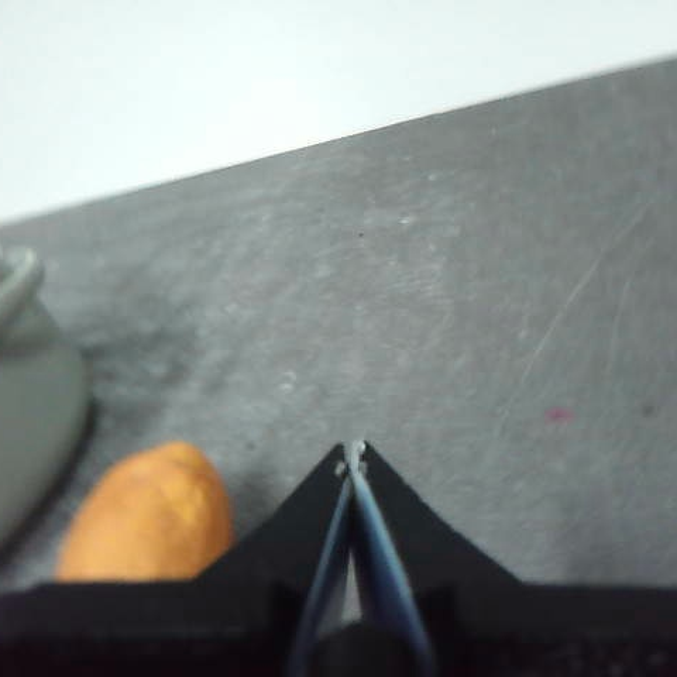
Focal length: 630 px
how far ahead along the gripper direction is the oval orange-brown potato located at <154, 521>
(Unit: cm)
~6.7cm

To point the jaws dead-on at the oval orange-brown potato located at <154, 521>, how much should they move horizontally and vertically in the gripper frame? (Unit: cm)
left by 6.8cm / down by 6.7cm

